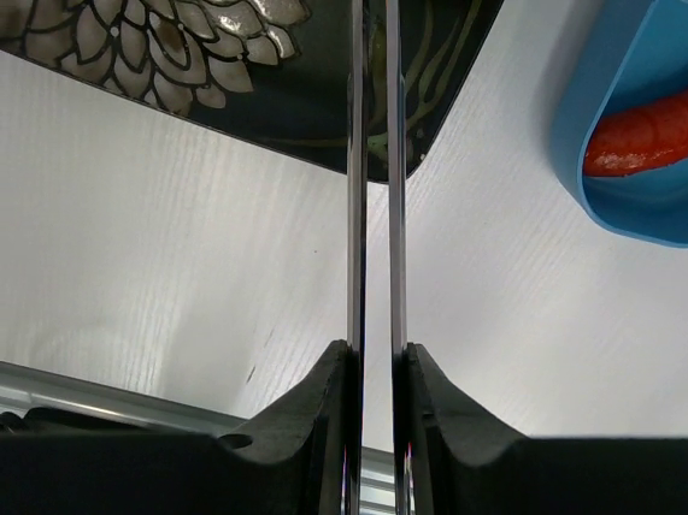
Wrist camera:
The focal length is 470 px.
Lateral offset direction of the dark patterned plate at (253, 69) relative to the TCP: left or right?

left

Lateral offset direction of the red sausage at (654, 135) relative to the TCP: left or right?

right

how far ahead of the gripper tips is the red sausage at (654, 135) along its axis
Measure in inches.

3.9 in

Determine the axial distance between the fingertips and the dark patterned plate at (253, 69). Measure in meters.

0.109 m

